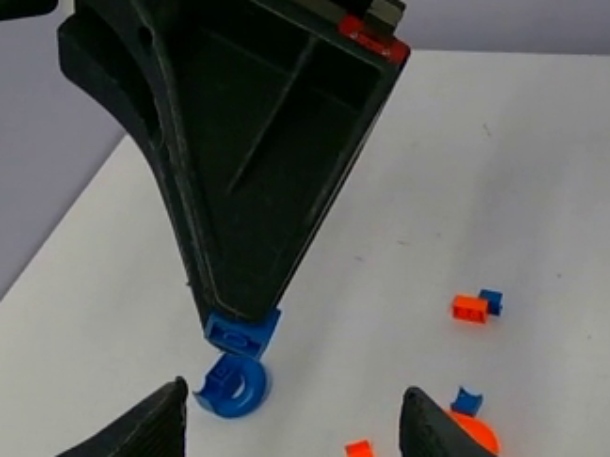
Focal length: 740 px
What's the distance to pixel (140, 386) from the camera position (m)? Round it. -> 0.54 meters
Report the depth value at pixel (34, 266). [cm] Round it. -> 66 centimeters
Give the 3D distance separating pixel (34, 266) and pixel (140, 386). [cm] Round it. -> 19 centimeters
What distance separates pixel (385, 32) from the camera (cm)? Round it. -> 20 centimeters
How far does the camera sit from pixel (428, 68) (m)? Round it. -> 0.75 meters
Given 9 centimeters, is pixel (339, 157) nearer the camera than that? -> no
